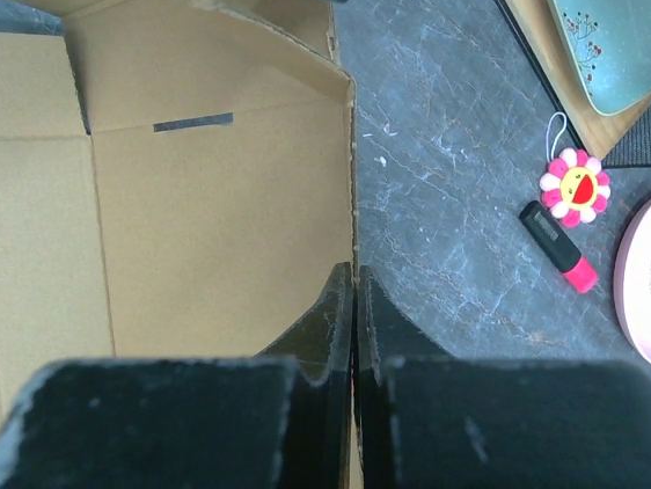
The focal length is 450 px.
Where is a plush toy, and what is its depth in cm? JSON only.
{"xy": [575, 184], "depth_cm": 41.0}
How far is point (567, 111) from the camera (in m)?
0.410
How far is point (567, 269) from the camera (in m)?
0.417
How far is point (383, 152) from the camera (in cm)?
34.7
